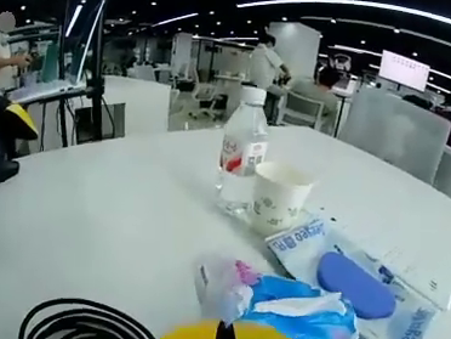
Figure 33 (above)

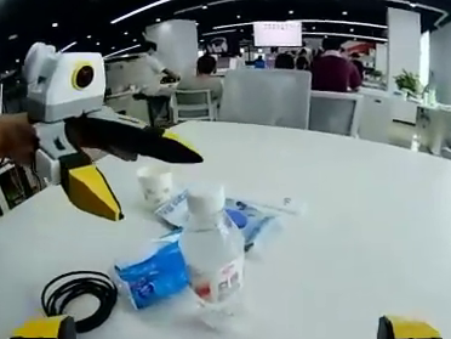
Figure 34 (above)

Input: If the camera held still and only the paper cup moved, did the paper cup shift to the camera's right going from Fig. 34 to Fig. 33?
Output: Yes
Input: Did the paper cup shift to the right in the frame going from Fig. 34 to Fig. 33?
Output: Yes
